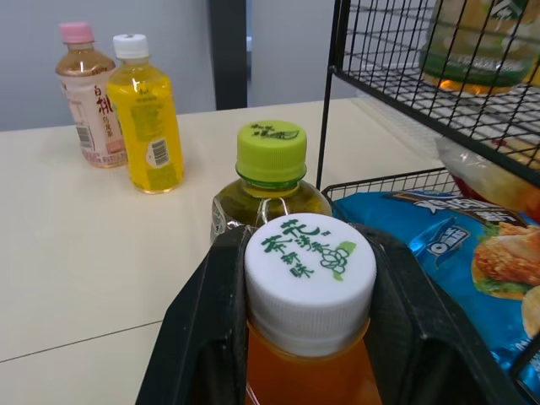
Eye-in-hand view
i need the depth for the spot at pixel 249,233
The camera is 9.0cm from the spot at pixel 249,233.
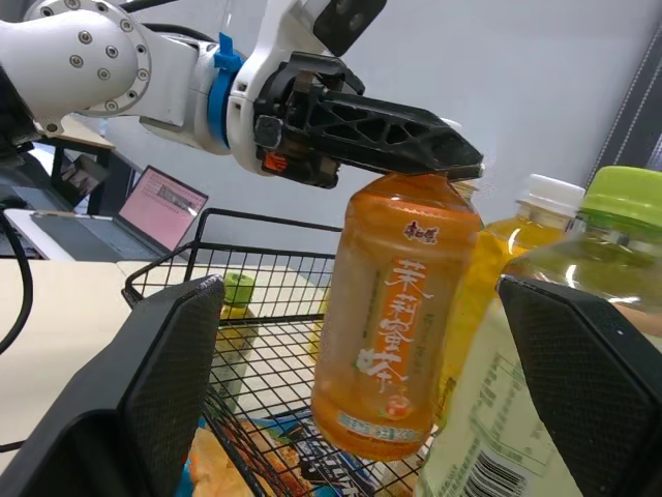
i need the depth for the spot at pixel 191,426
The camera is 7.8cm from the spot at pixel 191,426.
